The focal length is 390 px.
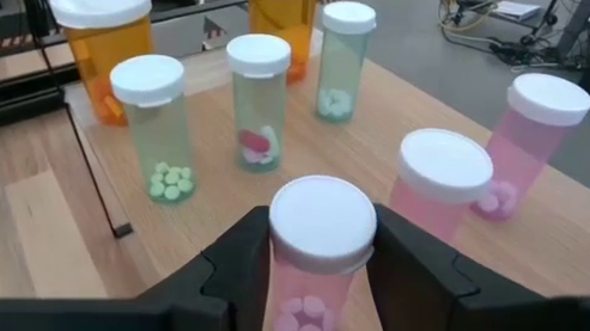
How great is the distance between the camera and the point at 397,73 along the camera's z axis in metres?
2.326

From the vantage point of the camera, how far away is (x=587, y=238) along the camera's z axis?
177 mm

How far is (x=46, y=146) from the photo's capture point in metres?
0.409

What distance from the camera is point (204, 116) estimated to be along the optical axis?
0.223 m

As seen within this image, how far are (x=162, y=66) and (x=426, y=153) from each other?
0.326 ft

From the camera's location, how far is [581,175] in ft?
5.667

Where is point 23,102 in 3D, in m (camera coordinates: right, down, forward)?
(-0.321, -0.075, 0.437)

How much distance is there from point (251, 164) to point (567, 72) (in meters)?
2.885

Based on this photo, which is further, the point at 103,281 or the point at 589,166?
the point at 589,166

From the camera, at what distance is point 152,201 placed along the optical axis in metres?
0.176

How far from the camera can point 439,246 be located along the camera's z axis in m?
0.079

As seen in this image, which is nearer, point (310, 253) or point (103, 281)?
point (310, 253)

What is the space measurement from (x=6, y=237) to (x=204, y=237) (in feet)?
0.873

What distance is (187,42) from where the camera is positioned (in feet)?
0.949

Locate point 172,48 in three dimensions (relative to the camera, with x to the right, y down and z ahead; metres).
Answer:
(-0.092, -0.089, 0.285)

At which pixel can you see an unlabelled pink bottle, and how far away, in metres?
[318,262], 0.088 metres

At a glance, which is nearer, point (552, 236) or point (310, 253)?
point (310, 253)
